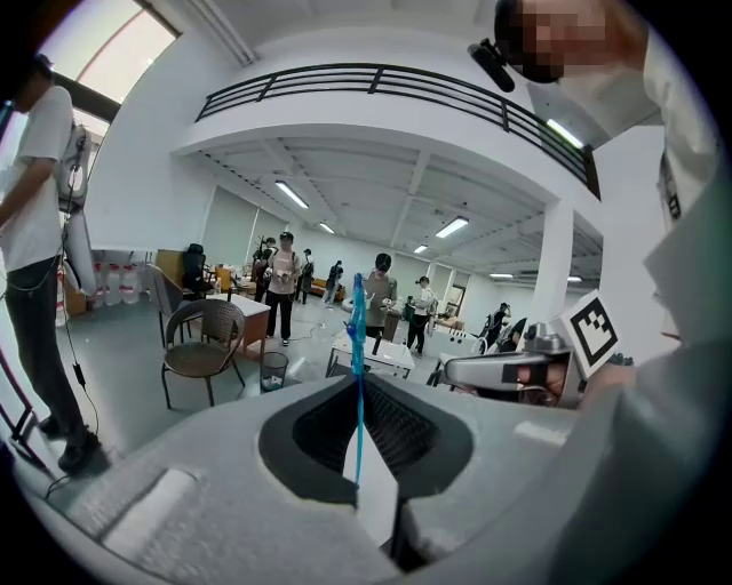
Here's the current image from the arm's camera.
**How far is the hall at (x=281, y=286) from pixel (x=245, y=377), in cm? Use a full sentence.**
The direct distance between the hall at (x=281, y=286) and pixel (x=245, y=377) works out to 156.1 centimetres.

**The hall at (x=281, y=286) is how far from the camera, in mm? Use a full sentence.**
In this image, the depth of the hall at (x=281, y=286) is roughly 2554 millimetres.

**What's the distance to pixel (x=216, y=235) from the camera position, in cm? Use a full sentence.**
Measured from the camera, pixel (x=216, y=235) is 333.2 centimetres away.

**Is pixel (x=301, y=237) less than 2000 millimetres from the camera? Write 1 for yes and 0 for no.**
0

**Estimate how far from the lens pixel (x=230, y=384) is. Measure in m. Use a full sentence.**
The range from the camera to pixel (x=230, y=384) is 1.094 metres.

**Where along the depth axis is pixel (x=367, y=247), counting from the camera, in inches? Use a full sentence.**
The distance from the camera to pixel (x=367, y=247) is 197.8 inches.

